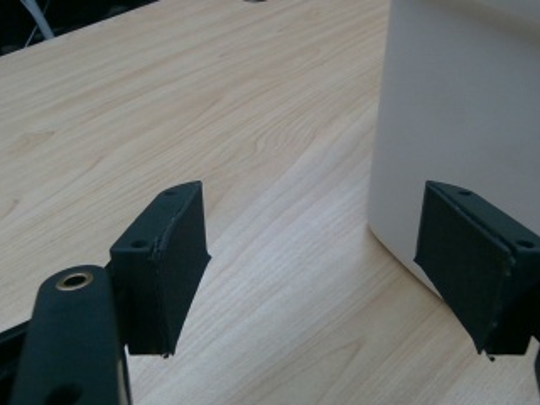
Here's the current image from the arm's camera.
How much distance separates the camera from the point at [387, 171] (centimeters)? 17.5
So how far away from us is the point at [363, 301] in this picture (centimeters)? 19.8
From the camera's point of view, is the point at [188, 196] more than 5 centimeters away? yes
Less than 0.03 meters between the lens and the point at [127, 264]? no
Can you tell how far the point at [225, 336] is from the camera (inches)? 7.6
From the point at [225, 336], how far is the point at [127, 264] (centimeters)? 13.5
